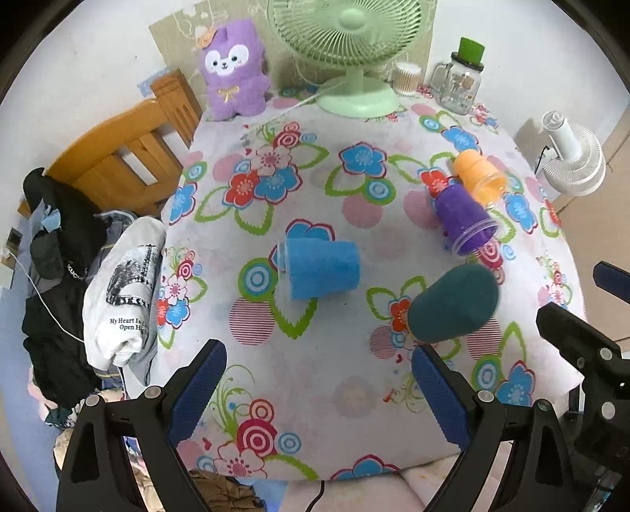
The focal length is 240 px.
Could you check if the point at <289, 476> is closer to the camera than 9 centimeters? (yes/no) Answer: No.
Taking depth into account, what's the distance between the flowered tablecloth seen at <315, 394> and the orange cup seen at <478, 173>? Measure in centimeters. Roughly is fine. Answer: 35 centimeters.
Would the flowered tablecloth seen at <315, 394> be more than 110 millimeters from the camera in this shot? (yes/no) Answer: Yes.
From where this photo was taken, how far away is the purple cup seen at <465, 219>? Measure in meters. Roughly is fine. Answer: 0.23 meters.
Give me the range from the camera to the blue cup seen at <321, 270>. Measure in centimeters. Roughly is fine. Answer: 23 centimeters.
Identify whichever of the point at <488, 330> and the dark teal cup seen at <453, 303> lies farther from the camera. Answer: The point at <488, 330>.
